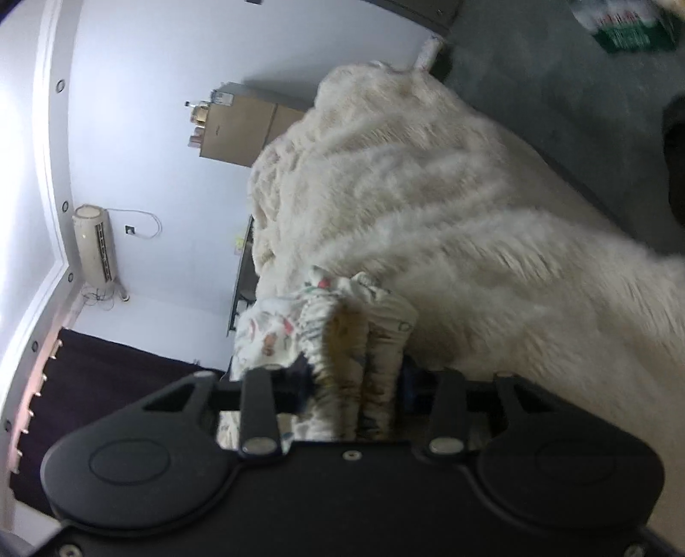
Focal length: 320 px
- I want to know how far the point at [120, 208] is from the camera. Use centimeters.
- ~213.3 cm
- depth of the point at [357, 378]
Use centimeters.
- ~9.8 cm
- Find the distance between the point at [499, 26] and the camera. Use centimeters.
- ~98.1 cm
